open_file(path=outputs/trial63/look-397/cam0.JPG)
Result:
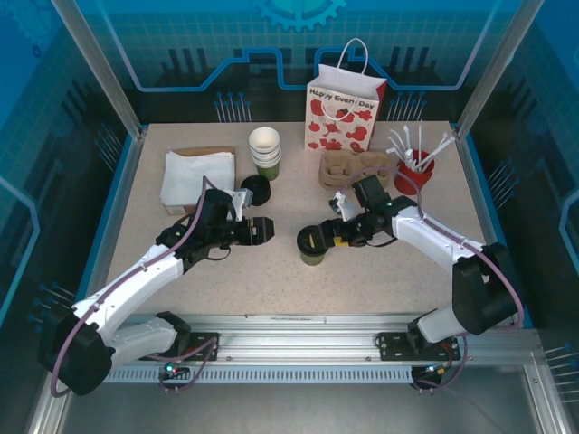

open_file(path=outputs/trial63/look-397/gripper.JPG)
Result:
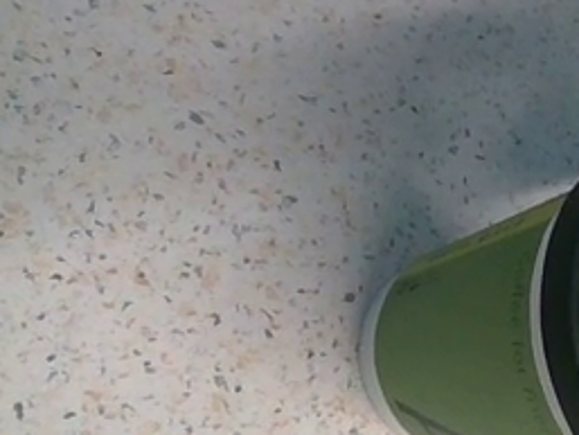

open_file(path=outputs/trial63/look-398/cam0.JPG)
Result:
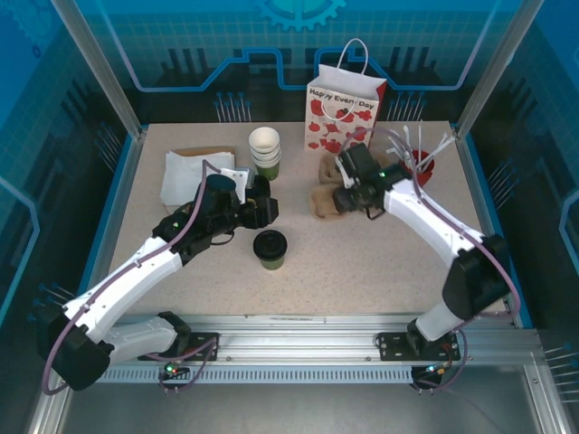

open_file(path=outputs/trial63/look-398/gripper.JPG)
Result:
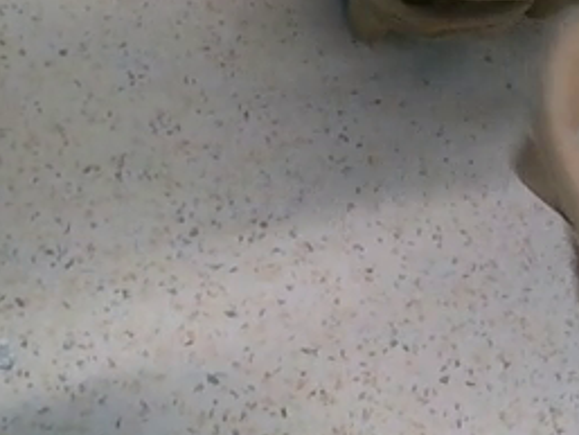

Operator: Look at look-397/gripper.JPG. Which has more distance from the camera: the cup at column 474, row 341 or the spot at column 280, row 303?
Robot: The spot at column 280, row 303 is further.
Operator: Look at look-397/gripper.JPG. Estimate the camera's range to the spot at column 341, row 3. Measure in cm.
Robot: Maybe 30.4 centimetres.
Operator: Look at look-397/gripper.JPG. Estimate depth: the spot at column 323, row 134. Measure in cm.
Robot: I'd say 29.0 centimetres.
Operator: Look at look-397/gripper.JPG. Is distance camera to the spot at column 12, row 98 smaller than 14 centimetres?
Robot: no
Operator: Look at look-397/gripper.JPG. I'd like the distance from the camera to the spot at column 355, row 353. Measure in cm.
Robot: That's 28.1 centimetres.
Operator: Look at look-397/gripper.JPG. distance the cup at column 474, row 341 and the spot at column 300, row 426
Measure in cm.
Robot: They're about 7.6 centimetres apart.
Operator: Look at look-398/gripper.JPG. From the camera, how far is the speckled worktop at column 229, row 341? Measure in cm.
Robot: Roughly 33.7 centimetres.
